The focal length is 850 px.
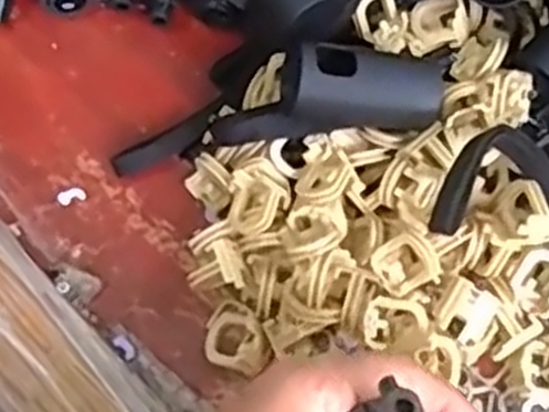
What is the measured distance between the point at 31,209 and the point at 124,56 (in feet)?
0.28

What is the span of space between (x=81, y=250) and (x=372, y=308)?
0.13 metres

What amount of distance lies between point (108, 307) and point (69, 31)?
0.14 m

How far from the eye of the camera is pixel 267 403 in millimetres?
271

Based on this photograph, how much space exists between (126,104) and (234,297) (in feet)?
0.35

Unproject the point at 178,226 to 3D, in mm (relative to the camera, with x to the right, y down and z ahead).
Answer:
(-42, 9, 382)

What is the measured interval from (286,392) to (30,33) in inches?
9.09

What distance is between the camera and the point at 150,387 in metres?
0.35

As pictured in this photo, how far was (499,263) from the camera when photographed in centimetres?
34.3

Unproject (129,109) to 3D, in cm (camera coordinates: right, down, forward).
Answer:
(-6.8, -4.5, 40.0)

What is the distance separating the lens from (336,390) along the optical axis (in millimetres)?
277

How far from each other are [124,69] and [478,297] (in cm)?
19.6

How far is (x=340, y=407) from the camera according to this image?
279 millimetres

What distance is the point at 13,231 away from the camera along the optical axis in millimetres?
375

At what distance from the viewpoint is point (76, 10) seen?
40.6 centimetres

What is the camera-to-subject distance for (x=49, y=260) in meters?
0.38

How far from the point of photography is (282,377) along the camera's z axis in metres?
0.28

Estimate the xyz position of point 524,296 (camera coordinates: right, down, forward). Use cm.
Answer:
(10.1, 3.6, 34.6)
